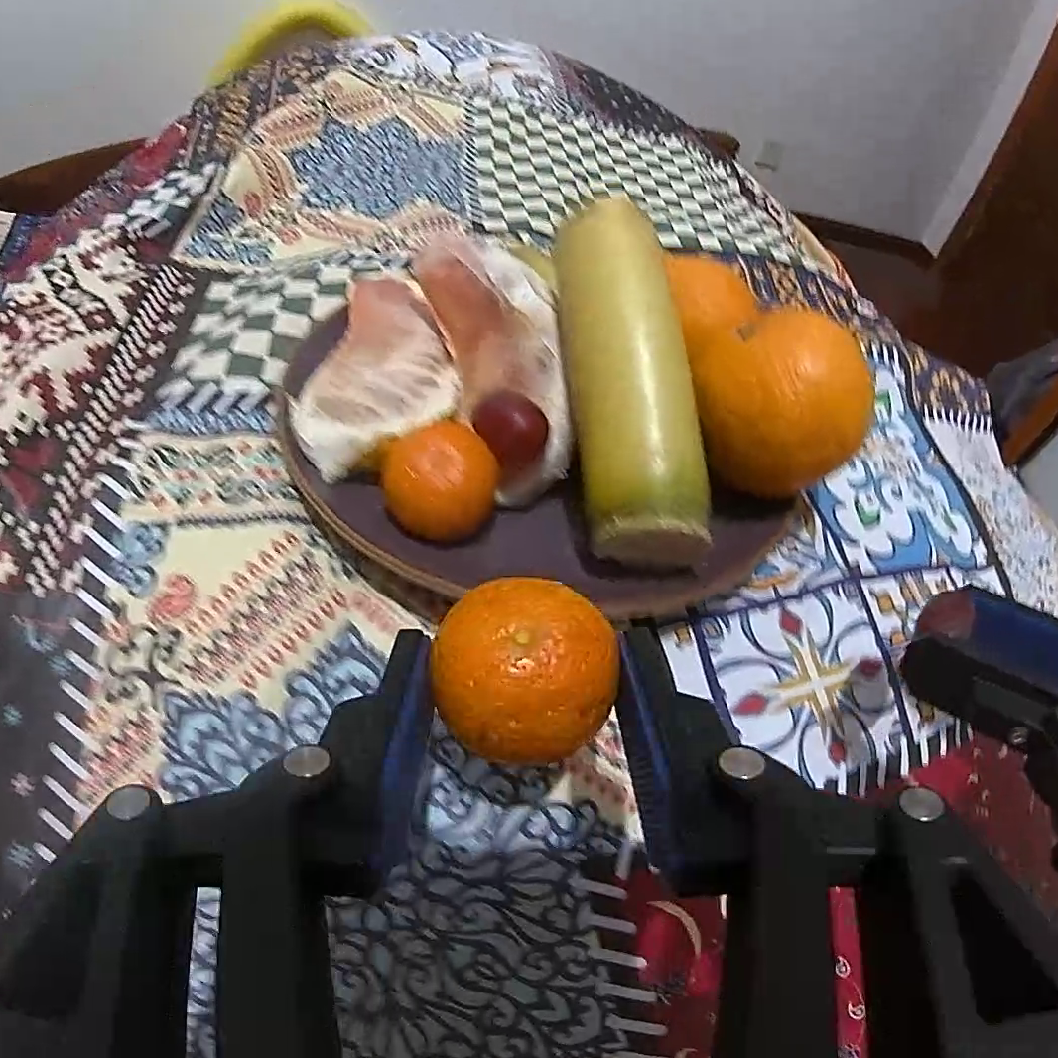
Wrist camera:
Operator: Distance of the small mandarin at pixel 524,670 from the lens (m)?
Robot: 0.103 m.
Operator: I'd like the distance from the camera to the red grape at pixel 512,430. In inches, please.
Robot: 6.9 in.
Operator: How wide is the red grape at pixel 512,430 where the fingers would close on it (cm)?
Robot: 1.9 cm.
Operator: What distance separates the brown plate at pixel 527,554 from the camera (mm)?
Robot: 182 mm.
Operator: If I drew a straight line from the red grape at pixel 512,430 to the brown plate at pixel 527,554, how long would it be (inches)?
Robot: 1.5 in.
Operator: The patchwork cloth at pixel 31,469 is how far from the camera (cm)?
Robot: 15.7 cm.
